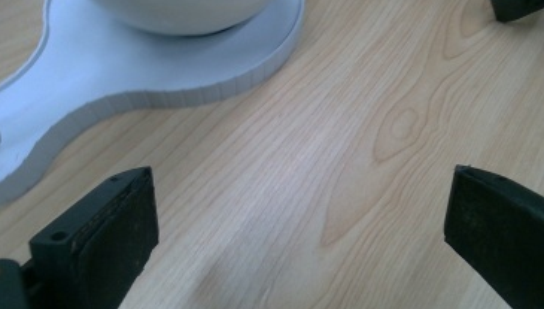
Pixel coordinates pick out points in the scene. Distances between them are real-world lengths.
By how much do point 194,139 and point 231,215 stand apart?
0.048m

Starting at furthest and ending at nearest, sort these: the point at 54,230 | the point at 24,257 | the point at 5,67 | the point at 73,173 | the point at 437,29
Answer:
1. the point at 437,29
2. the point at 5,67
3. the point at 73,173
4. the point at 24,257
5. the point at 54,230

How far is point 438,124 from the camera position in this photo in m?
0.190

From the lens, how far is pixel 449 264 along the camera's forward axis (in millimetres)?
150

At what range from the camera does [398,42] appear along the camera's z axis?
8.72 inches

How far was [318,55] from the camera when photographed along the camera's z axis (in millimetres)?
211

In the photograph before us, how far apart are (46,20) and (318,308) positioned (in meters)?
0.223

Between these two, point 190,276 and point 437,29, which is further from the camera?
point 437,29

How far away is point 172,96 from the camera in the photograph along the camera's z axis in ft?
0.581

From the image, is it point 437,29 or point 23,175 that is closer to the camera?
point 23,175

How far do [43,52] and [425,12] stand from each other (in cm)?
25.4

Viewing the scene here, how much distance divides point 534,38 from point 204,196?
0.250m

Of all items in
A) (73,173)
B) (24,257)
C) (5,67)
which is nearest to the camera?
(24,257)

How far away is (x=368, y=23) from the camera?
230 mm

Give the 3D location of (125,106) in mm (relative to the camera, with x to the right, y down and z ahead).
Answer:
(-82, -27, 178)

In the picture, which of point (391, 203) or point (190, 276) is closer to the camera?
point (190, 276)

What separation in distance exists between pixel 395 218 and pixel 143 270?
0.121 metres

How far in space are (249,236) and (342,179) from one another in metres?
0.056

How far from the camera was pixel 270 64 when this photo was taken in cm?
19.4

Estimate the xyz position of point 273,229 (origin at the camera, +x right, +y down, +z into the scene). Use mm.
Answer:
(1, 36, 154)

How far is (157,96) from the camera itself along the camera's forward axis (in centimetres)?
17.7

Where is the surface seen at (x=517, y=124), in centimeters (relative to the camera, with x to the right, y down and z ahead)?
(14.5, -1.8, 19.3)

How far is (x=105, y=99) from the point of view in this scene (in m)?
0.170
